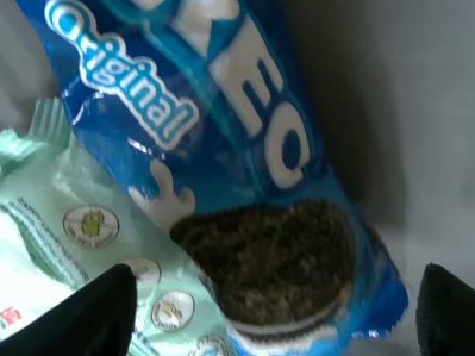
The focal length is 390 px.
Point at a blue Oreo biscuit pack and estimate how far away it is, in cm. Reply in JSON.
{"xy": [151, 11], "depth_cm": 8.2}
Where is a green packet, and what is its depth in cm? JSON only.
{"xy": [19, 249], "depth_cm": 10.9}
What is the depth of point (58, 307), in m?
0.071
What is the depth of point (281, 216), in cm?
9.5
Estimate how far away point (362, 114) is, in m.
0.118
